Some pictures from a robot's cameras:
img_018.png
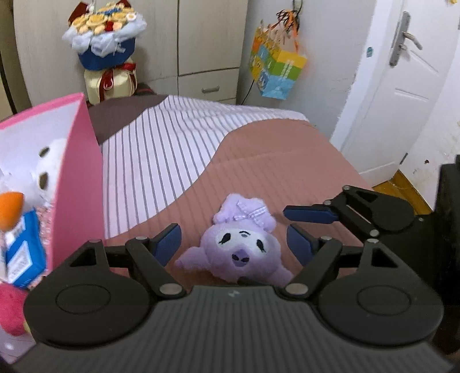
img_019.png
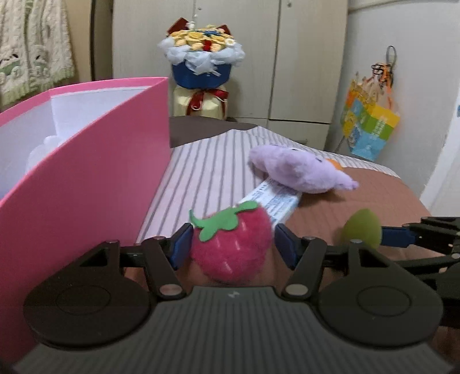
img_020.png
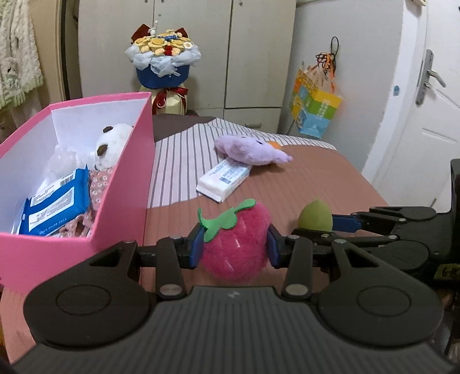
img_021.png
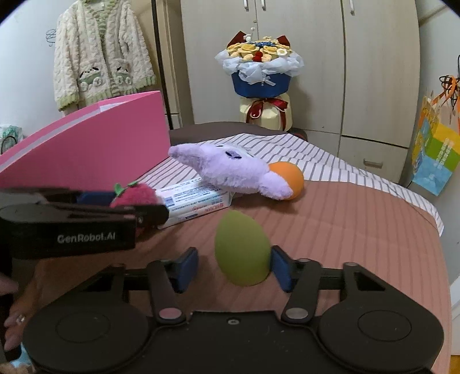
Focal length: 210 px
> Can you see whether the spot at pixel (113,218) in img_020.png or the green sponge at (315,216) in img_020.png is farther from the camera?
Depth comparison of the spot at pixel (113,218) in img_020.png and the green sponge at (315,216) in img_020.png: the farther is the green sponge at (315,216) in img_020.png.
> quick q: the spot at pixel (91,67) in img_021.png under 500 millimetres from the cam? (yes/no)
No
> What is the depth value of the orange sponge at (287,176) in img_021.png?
In camera coordinates, the orange sponge at (287,176) in img_021.png has a depth of 201 millimetres.
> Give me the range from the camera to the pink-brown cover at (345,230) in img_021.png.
Relative to the camera, the pink-brown cover at (345,230) in img_021.png sits at a depth of 186 millimetres.
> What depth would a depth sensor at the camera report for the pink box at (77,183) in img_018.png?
Looking through the camera, the pink box at (77,183) in img_018.png is about 156 millimetres away.
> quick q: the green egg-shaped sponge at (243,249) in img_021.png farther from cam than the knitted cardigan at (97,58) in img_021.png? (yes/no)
No
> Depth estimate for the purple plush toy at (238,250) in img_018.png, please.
Relative to the camera, the purple plush toy at (238,250) in img_018.png sits at a depth of 182 millimetres.
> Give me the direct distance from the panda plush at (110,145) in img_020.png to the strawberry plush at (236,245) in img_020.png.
From the panda plush at (110,145) in img_020.png to the strawberry plush at (236,245) in img_020.png it is 234 millimetres.
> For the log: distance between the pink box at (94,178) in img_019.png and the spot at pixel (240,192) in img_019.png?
The actual distance between the pink box at (94,178) in img_019.png and the spot at pixel (240,192) in img_019.png is close to 161 millimetres.
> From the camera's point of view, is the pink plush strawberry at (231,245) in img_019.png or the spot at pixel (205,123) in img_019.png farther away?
Seen from the camera, of the spot at pixel (205,123) in img_019.png and the pink plush strawberry at (231,245) in img_019.png the further one is the spot at pixel (205,123) in img_019.png.
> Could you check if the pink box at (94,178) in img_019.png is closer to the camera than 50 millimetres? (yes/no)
No
